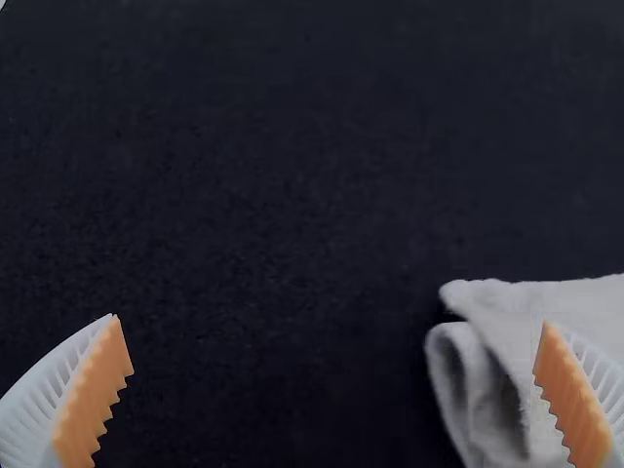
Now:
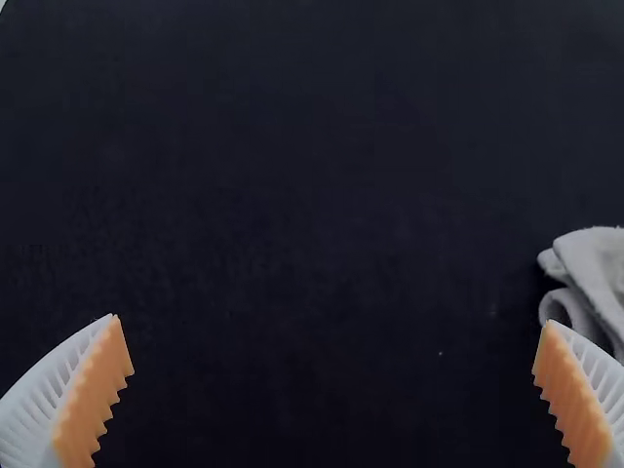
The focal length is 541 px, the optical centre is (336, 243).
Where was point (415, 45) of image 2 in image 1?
[429, 47]
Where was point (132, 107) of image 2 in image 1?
[141, 109]
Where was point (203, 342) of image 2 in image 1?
[216, 359]
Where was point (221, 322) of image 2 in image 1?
[235, 338]
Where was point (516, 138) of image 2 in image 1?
[528, 148]
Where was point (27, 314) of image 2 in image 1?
[37, 327]
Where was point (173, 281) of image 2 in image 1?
[185, 295]
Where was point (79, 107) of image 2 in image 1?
[87, 108]
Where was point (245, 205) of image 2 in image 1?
[258, 216]
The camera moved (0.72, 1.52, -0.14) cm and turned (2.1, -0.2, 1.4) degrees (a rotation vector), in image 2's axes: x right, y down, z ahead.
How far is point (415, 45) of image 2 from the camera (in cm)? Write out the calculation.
In image 1: (429, 47)
Lens distortion: too large to triangulate
Depth ≈ 35.4 cm
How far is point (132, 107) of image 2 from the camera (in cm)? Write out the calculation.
In image 1: (141, 109)
Lens distortion: too large to triangulate
Depth ≈ 26.6 cm
